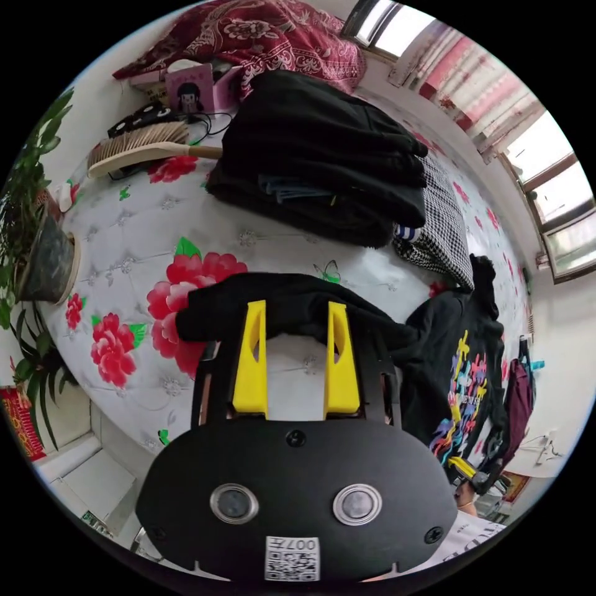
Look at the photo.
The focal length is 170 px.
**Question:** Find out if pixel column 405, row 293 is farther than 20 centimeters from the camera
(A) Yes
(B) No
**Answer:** A

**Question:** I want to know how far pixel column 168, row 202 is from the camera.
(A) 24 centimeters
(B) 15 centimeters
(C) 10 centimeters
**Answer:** A

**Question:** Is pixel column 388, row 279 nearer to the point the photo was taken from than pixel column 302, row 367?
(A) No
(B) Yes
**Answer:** A

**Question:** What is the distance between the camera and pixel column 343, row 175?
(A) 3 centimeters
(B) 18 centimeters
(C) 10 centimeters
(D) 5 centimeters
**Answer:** B

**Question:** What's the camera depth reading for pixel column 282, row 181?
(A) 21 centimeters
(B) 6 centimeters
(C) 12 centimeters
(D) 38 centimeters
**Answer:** A

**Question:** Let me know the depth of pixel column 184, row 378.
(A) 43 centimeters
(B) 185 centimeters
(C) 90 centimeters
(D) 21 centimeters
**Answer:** D

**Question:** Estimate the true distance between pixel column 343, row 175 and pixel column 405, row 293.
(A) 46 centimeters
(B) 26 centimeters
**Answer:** B

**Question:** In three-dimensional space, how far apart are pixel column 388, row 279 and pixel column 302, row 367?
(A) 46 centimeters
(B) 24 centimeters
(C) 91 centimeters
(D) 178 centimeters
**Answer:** B

